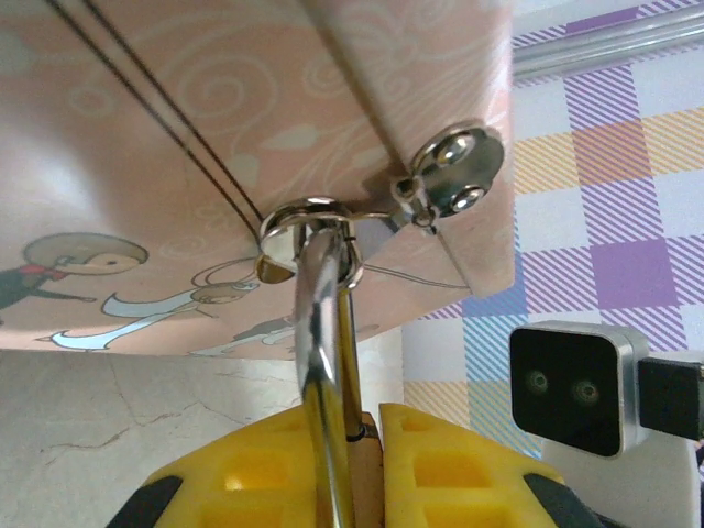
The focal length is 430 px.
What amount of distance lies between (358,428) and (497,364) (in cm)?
56.0

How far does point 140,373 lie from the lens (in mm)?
165

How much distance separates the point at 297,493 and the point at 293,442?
0.046 ft

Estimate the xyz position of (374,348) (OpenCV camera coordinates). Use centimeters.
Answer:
(3.1, 8.7, 45.8)

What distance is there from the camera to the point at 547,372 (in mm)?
158

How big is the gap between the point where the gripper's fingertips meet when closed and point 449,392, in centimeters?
54.4

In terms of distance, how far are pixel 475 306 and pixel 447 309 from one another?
0.040 m

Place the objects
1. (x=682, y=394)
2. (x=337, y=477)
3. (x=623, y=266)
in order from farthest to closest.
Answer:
(x=623, y=266)
(x=682, y=394)
(x=337, y=477)

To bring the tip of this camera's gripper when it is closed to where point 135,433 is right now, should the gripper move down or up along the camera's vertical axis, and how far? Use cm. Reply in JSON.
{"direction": "down", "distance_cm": 2.8}

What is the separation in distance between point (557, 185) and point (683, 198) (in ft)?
0.499

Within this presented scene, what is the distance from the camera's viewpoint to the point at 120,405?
6.12 inches

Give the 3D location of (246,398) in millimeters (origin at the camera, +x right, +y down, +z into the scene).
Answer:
(-53, 71, 230)

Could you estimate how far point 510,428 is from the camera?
1.849 ft

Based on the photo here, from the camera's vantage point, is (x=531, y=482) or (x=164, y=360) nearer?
(x=531, y=482)

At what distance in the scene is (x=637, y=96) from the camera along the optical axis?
606mm

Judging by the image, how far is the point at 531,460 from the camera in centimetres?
6.7

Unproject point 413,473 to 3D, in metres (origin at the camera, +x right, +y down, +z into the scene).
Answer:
(0.010, 0.031, 0.064)

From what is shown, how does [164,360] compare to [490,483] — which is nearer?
[490,483]

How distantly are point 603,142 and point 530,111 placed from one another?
0.113 m

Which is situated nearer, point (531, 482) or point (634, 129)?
point (531, 482)

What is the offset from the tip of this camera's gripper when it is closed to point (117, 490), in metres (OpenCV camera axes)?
(-0.082, 0.044, 0.058)

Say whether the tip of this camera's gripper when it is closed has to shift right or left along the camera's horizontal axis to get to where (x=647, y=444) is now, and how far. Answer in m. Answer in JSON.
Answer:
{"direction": "right", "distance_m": 0.100}

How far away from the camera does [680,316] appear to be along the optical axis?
0.530m

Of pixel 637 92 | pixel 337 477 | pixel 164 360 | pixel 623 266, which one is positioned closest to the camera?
pixel 337 477

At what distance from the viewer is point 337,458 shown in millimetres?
60

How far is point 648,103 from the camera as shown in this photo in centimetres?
59.9

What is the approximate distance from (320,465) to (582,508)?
3.5 centimetres
